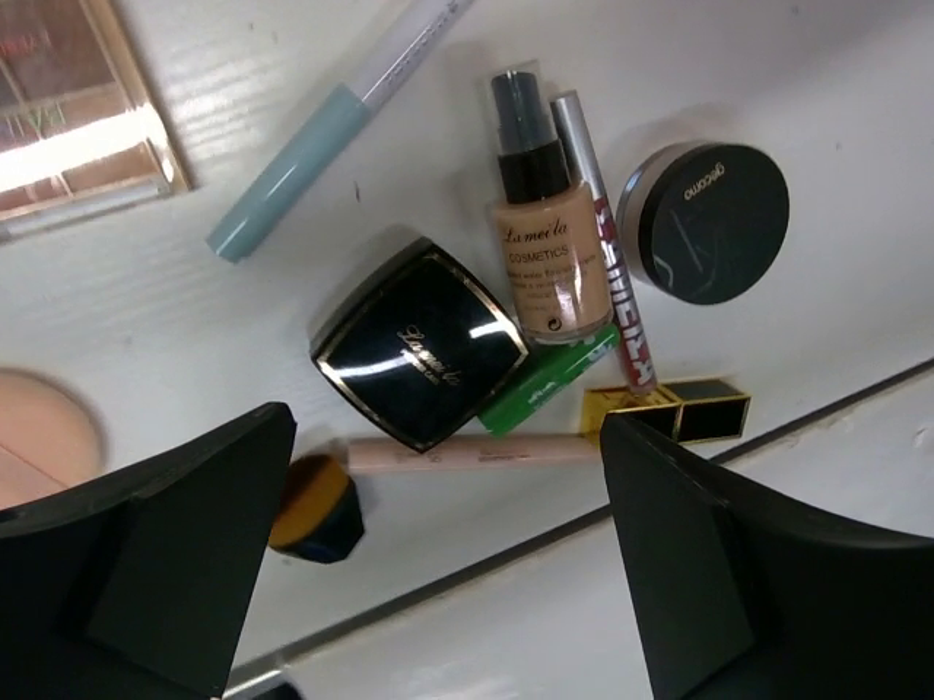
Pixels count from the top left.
Query: Consider two statements: the round black compact at x=702, y=220 is to the right of the green tube, and the round black compact at x=702, y=220 is to the left of the green tube. Which statement fails, the first claim or the second claim?
[A] the first claim
[B] the second claim
Result: [B]
Query: To get the round black compact at x=702, y=220 closer to the gripper, should someone slide it right or left in the camera image?
[A] right
[B] left
Result: [B]
